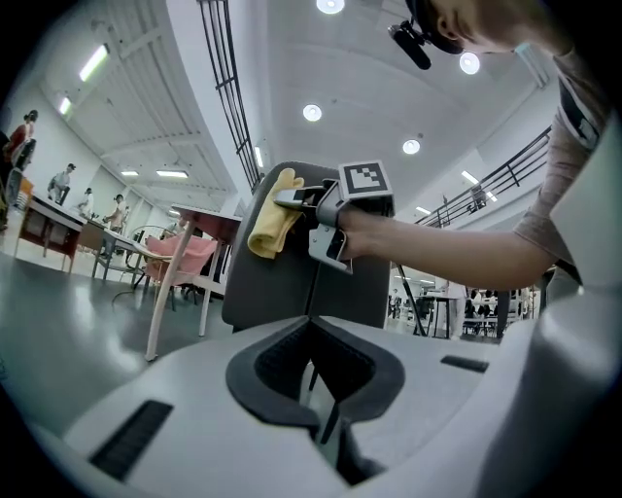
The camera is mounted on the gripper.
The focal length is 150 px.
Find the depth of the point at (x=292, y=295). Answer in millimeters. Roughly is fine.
293
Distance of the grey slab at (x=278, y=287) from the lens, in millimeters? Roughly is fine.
292
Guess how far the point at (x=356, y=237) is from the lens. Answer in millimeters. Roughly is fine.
184
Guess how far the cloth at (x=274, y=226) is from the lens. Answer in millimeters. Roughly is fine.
229
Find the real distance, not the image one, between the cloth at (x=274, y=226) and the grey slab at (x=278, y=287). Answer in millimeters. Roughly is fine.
133
